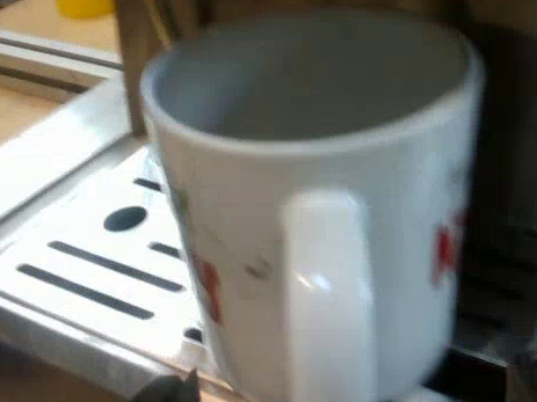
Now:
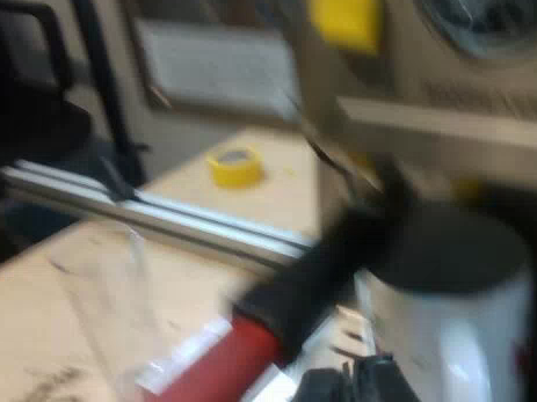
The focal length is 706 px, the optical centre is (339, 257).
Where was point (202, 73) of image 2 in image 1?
out of view
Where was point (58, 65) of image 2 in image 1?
out of view
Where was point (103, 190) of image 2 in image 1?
out of view
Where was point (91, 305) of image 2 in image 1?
out of view
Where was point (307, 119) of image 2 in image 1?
out of view
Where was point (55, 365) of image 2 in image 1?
out of view
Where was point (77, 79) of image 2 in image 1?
out of view
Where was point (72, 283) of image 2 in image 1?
out of view
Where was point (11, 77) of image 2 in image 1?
out of view
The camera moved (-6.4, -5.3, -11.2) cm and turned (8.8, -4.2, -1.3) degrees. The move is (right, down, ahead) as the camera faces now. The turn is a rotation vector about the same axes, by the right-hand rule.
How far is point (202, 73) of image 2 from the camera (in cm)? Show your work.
Same point in image 1: out of view, so can't triangulate
Depth by eye ≈ 26.7 cm
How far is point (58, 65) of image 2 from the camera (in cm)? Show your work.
Same point in image 1: out of view, so can't triangulate
Depth by eye ≈ 148.4 cm
